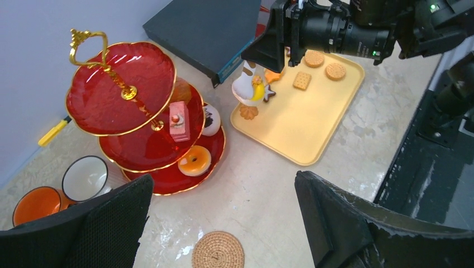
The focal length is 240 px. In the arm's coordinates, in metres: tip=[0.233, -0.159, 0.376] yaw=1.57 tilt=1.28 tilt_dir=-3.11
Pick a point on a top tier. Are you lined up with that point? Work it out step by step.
Top tier: at (122, 86)
Going straight down, the gripper lands at: (254, 228)
Error right in the image: about -0.168 m
Error up in the image: about 0.166 m
Image right, in the arm's axes = (cos(yaw), sin(yaw)) = (cos(1.57), sin(1.57)) = (0.001, 1.000)
Image up, in the arm's axes = (-sin(yaw), cos(yaw)) = (-1.000, 0.001)
Move = error right * image right + error up * image up = -0.168 * (0.001, 1.000) + 0.166 * (-1.000, 0.001) = (-0.166, -0.168) m
Target = tip + move = (0.233, -0.159) + (-0.166, -0.168) = (0.067, -0.327) m
Length of the move = sqrt((-0.166)^2 + (-0.168)^2) = 0.236 m
Lined up (within 0.02 m)? 0.236 >= 0.02, so no
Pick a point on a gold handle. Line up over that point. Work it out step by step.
Gold handle: at (81, 36)
Going straight down, the gripper lands at: (254, 228)
Error right in the image: about -0.159 m
Error up in the image: about 0.159 m
Image right, in the arm's axes = (cos(yaw), sin(yaw)) = (cos(1.57), sin(1.57)) = (0.001, 1.000)
Image up, in the arm's axes = (-sin(yaw), cos(yaw)) = (-1.000, 0.001)
Move = error right * image right + error up * image up = -0.159 * (0.001, 1.000) + 0.159 * (-1.000, 0.001) = (-0.159, -0.159) m
Target = tip + move = (0.233, -0.159) + (-0.159, -0.159) = (0.074, -0.318) m
Length of the move = sqrt((-0.159)^2 + (-0.159)^2) = 0.225 m
Already lined up (within 0.02 m)? 0.225 >= 0.02, so no
